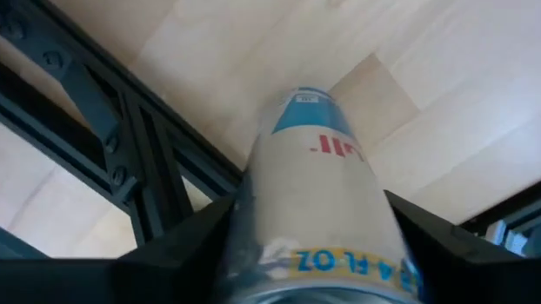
Measured in 3D, the distance from the spot at pixel (x=160, y=162) to the spot at pixel (x=392, y=128) is 136 mm.
The spot at pixel (x=484, y=176) and the spot at pixel (x=350, y=181) sit about 159 mm from each other.
Between the spot at pixel (x=350, y=181) and the spot at pixel (x=160, y=162), the nearer to the camera turns out to be the spot at pixel (x=350, y=181).
The estimated distance from the spot at pixel (x=96, y=62) to the spot at pixel (x=235, y=31) is 78 mm.
Of the spot at pixel (x=235, y=31) and the spot at pixel (x=484, y=176), the one farther from the camera is the spot at pixel (x=484, y=176).
Between the spot at pixel (x=284, y=189) and the spot at pixel (x=392, y=128), the one that lies farther from the camera is the spot at pixel (x=392, y=128).
